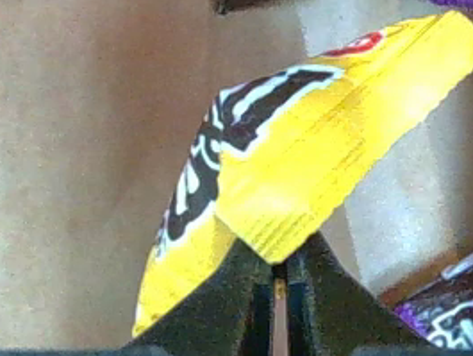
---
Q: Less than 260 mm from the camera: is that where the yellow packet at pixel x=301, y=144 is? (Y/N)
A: Y
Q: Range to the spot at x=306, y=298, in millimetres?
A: 98 mm
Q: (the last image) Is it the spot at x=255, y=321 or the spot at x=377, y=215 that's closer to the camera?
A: the spot at x=255, y=321
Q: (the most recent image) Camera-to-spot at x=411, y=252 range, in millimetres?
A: 270 mm
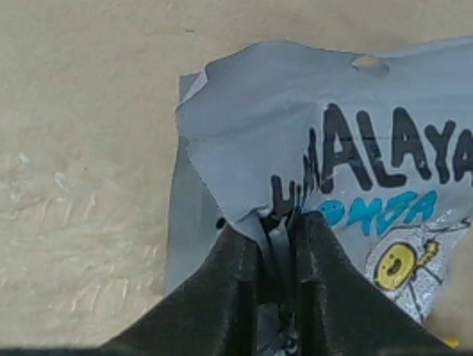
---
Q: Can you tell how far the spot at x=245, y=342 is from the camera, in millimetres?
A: 83 mm
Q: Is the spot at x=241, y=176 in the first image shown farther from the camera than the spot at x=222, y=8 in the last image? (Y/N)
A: N
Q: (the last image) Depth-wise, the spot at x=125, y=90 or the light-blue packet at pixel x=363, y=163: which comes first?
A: the light-blue packet at pixel x=363, y=163
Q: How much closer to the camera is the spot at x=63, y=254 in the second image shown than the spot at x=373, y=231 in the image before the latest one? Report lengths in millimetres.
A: 44 mm
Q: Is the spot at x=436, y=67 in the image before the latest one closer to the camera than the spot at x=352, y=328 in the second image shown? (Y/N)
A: N
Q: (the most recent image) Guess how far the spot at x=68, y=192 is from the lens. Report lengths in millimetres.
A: 224 mm
